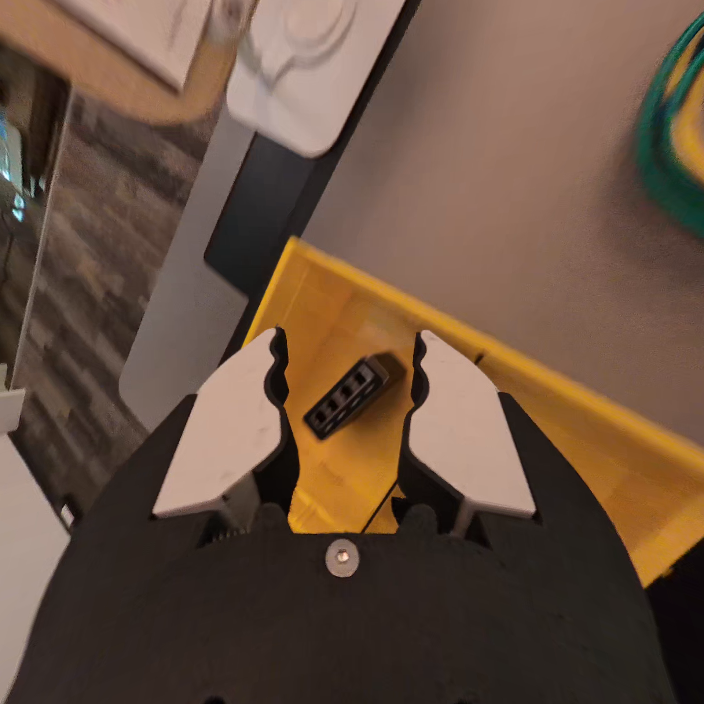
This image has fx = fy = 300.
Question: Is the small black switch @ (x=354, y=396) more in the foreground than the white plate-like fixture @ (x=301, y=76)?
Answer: Yes

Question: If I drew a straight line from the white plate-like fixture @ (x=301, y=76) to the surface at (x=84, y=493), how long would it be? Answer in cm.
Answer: 275 centimetres

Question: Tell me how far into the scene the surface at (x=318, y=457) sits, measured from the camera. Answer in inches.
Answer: 13 inches

